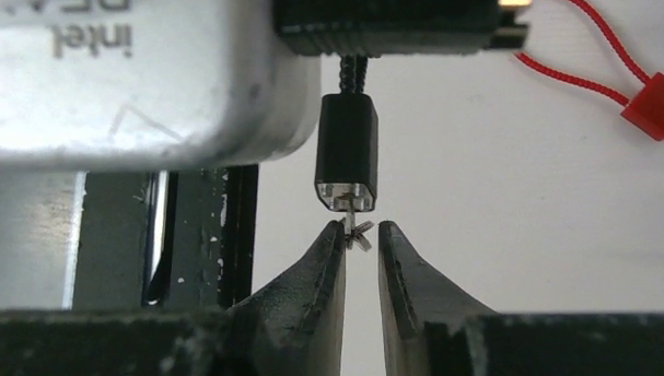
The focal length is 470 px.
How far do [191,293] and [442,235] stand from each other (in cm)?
18.7

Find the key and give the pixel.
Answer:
(356, 228)

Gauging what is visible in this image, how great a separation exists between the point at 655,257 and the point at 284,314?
0.986 feet

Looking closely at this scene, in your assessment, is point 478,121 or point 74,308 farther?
point 74,308

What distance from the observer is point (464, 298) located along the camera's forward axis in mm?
84

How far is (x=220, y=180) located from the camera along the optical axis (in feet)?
1.19

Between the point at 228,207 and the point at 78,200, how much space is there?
0.13 metres

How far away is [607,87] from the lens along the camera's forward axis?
0.990 feet

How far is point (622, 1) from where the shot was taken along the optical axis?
1.022ft

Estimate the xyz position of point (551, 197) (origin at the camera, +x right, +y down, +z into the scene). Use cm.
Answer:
(14.8, 0.6, 30.7)

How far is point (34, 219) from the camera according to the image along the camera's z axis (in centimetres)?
39.2

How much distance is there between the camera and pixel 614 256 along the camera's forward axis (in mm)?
294

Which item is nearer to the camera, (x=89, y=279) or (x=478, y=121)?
(x=478, y=121)

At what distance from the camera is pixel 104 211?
377 millimetres

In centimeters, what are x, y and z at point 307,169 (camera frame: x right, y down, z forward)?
(-1.7, -1.4, 35.1)

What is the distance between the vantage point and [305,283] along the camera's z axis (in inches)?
3.73

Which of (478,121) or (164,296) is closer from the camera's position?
(478,121)

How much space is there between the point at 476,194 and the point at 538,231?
4.7 centimetres
